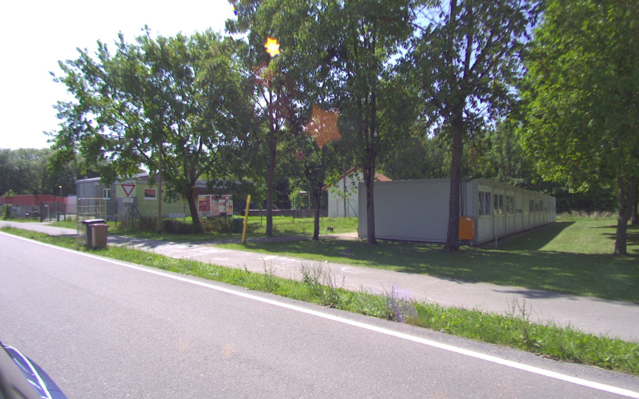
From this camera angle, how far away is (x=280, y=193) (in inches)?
2550

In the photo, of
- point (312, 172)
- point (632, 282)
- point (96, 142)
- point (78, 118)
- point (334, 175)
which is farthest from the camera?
point (96, 142)

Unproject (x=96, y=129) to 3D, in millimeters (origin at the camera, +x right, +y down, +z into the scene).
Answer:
(-13690, -4174, 21858)

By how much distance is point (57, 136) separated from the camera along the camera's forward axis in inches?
833

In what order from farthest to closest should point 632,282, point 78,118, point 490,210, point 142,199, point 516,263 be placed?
point 142,199, point 78,118, point 490,210, point 516,263, point 632,282

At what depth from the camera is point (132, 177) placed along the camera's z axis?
1117 inches

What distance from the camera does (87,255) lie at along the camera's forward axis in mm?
11298

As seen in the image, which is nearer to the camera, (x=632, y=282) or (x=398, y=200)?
(x=632, y=282)

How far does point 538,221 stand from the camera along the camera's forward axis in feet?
102

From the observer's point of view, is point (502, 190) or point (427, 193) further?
point (502, 190)

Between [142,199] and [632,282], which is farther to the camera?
[142,199]

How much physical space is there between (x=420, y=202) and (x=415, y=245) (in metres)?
2.25

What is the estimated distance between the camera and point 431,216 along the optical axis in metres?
16.6

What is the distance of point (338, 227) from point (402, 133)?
51.8ft

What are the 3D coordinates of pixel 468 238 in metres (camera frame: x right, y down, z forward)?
(6.29, 1.57, 14.99)

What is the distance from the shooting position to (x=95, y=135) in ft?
81.9

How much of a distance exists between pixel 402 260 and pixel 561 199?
49.9m

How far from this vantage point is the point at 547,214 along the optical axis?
1432 inches

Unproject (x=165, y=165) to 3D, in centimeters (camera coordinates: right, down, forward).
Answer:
(-1043, -224, 2418)

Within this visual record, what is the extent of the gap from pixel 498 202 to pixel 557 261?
880cm

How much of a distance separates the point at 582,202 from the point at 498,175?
49.1 meters

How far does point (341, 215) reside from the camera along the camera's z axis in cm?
3630

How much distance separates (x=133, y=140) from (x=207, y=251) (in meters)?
15.4
